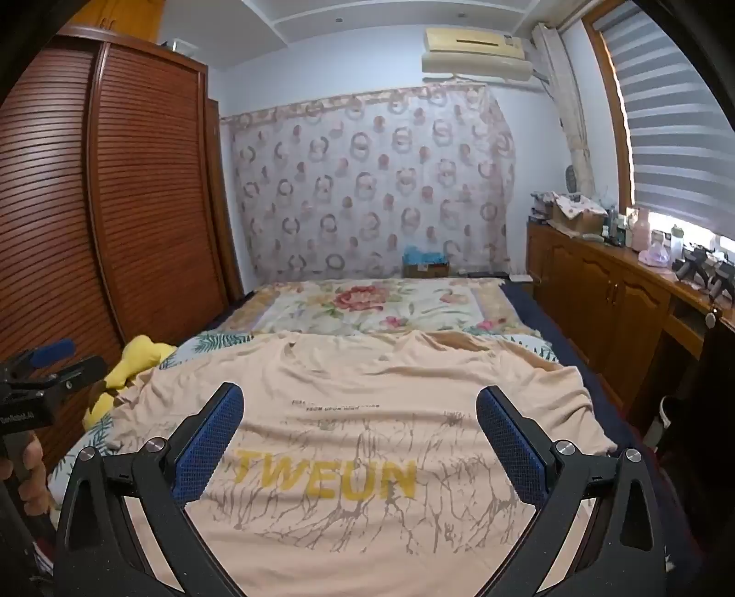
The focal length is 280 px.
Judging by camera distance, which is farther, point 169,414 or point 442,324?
point 442,324

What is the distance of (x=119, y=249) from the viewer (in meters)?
0.710

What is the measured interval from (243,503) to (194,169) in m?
1.405

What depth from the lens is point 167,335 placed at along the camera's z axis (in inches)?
37.64

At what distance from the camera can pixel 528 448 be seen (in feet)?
0.202

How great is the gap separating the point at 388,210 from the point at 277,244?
94.4 centimetres

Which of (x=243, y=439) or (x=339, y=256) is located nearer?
(x=243, y=439)

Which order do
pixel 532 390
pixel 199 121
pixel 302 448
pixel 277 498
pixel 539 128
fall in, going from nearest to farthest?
pixel 277 498 < pixel 302 448 < pixel 532 390 < pixel 199 121 < pixel 539 128

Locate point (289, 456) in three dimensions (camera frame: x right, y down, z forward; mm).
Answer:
(-72, 153, 251)

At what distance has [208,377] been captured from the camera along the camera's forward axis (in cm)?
38.9

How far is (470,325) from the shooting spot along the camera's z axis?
100.4 centimetres

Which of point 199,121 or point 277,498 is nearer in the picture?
point 277,498

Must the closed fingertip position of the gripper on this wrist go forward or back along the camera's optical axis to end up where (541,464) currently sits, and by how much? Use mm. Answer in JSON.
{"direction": "back", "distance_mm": 75}

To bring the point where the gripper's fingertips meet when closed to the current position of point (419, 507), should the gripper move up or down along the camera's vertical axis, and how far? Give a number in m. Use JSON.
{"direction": "down", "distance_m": 0.131}

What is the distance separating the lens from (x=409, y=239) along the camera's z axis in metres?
2.087

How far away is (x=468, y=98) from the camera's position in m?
1.582

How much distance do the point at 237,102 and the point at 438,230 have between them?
203.3 centimetres

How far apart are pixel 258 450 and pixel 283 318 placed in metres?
0.993

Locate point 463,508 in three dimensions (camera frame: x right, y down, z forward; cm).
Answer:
(8.6, 16.9, 17.8)

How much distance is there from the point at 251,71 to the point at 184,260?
6.245ft

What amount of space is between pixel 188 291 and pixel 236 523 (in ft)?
3.829

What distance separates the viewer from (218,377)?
39.1 centimetres

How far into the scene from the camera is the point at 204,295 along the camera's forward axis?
1220 millimetres

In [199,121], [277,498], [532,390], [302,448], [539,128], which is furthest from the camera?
[539,128]

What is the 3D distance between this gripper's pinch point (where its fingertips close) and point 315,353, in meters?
0.312

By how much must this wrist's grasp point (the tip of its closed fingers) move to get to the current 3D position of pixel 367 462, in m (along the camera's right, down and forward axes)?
(0.006, 0.113, 0.110)

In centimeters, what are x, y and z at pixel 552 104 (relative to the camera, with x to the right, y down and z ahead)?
(155.8, -161.9, 144.3)
